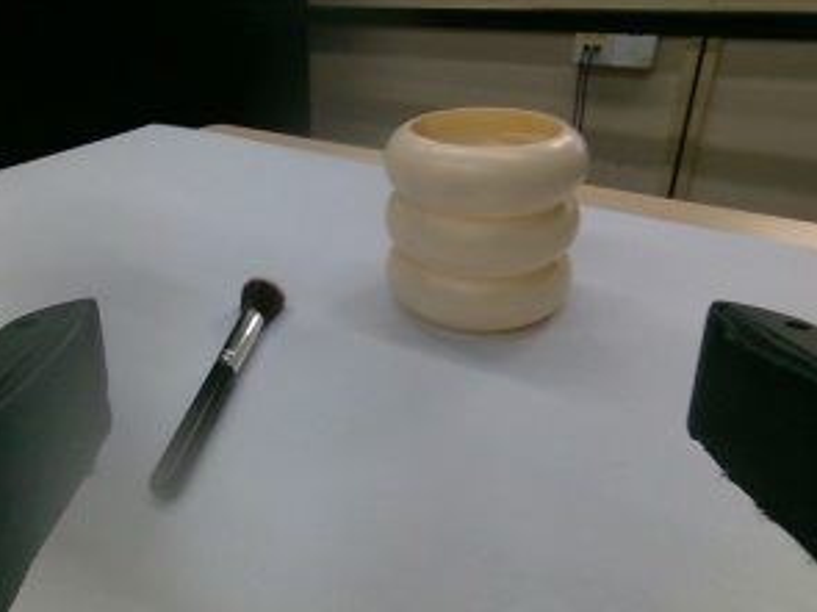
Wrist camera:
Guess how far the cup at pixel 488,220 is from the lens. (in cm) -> about 28.7 cm
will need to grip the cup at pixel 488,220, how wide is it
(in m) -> about 0.096 m
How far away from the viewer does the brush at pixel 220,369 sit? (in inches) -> about 11.2 in
